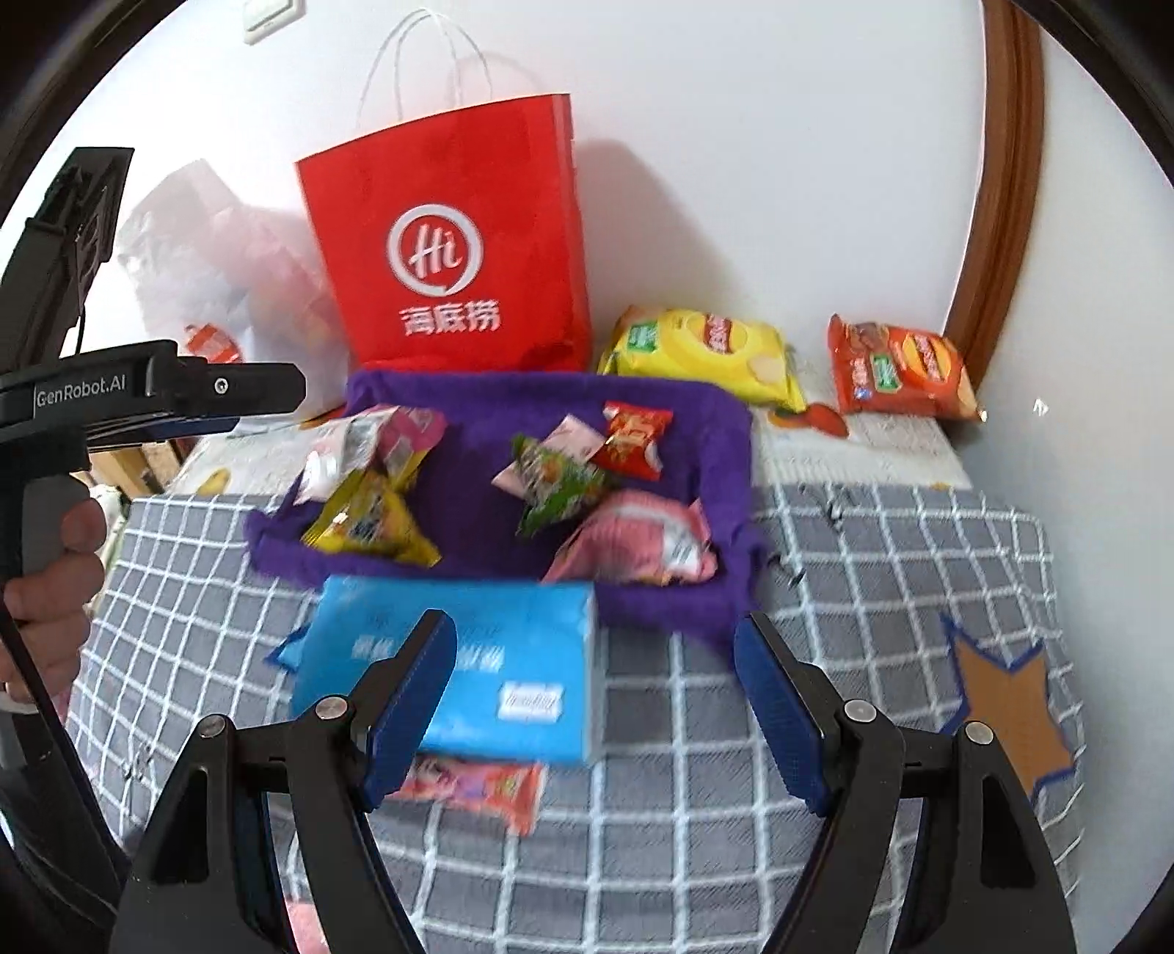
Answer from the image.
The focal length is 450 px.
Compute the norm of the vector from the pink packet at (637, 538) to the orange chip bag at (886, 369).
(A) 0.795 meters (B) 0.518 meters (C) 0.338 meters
C
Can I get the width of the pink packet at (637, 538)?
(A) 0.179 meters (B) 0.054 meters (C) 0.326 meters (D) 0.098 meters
B
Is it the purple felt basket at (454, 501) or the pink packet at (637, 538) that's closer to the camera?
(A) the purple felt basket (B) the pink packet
B
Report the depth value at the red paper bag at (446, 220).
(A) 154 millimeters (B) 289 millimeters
B
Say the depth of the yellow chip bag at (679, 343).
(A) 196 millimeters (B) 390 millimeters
B
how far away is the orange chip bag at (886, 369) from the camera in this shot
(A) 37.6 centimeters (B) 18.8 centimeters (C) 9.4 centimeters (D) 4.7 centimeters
A
